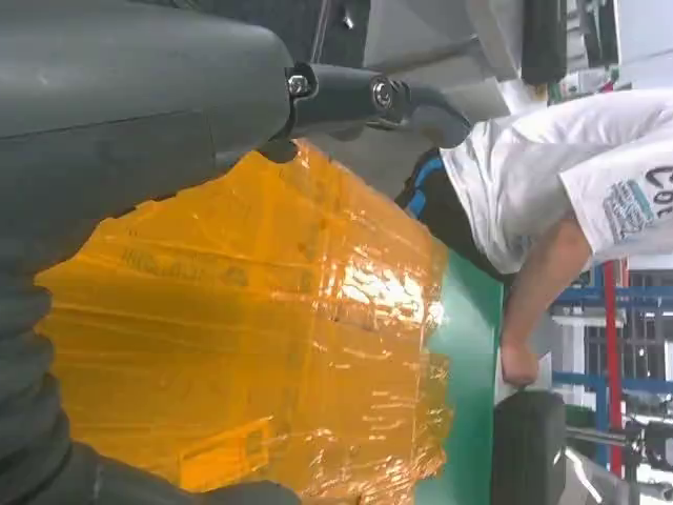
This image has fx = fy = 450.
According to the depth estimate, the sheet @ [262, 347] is 337 mm from the camera.
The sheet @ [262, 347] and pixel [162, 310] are 90 mm apart.
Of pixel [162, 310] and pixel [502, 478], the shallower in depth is pixel [162, 310].
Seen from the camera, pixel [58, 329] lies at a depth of 221 mm.
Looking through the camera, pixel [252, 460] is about 326 mm away.
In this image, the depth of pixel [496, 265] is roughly 900 mm.
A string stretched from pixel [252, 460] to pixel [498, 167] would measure 700 mm.
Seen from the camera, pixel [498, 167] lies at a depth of 835 mm.
